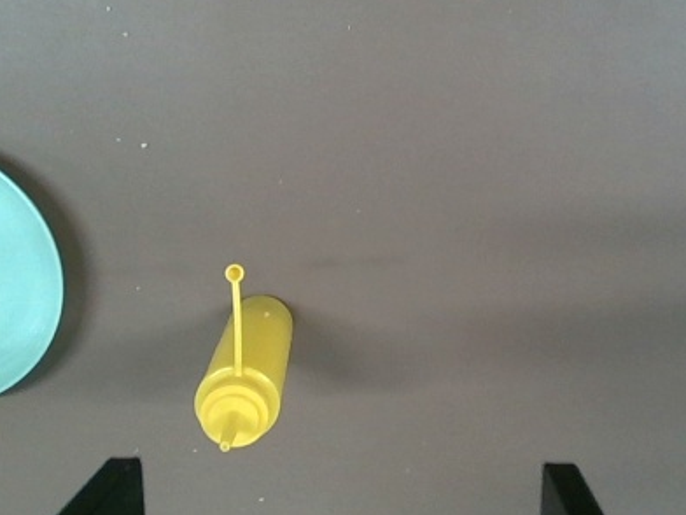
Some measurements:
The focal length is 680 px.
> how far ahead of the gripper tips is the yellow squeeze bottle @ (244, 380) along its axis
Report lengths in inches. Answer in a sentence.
For the fingertips to be even with the yellow squeeze bottle @ (244, 380), the arm must advance 8.2in.
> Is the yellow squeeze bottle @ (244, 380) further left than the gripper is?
yep
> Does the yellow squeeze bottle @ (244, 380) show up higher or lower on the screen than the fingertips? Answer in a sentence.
In the image, the yellow squeeze bottle @ (244, 380) appears higher than the fingertips.
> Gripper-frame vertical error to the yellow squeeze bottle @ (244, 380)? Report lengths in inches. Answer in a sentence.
The up/down move of the end effector in its own frame that lines it up with the yellow squeeze bottle @ (244, 380) is 1.9in down.
